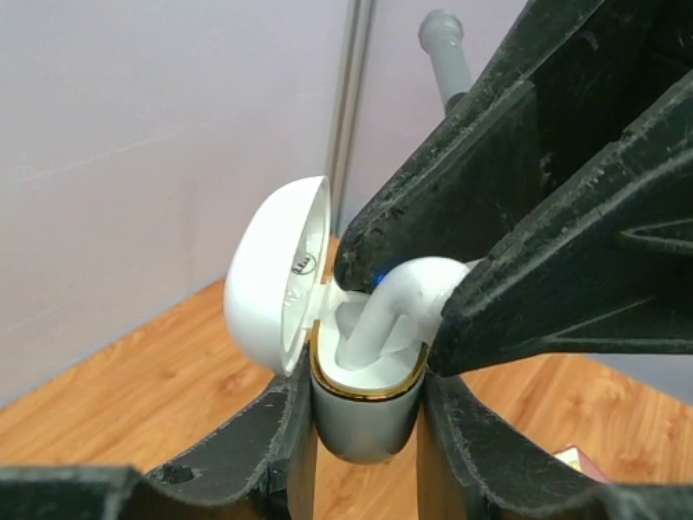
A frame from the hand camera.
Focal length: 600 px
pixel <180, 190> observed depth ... 28.8 inches
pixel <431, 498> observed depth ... 3.9 inches
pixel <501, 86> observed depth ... 4.3 inches
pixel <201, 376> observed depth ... 27.6 inches
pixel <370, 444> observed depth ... 4.5 inches
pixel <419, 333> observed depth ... 4.2 inches
